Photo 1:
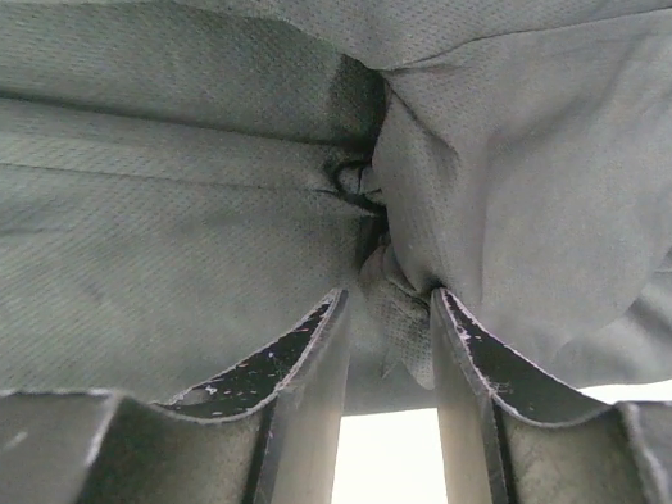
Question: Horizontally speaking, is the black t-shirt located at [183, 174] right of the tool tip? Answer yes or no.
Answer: No.

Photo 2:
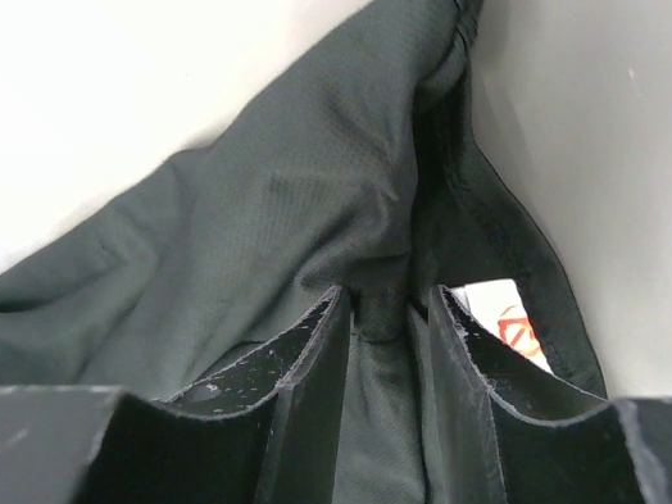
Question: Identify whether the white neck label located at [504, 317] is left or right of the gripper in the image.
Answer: Right for the white neck label located at [504, 317].

